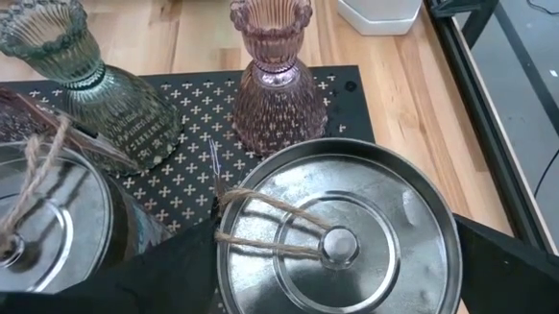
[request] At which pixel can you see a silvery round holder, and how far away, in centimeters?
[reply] x=338, y=244, 10 centimeters
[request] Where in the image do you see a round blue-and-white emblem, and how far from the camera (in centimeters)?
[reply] This photo doesn't show any round blue-and-white emblem.
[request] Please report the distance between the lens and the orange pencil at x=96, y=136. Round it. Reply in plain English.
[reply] I can't see the orange pencil here.
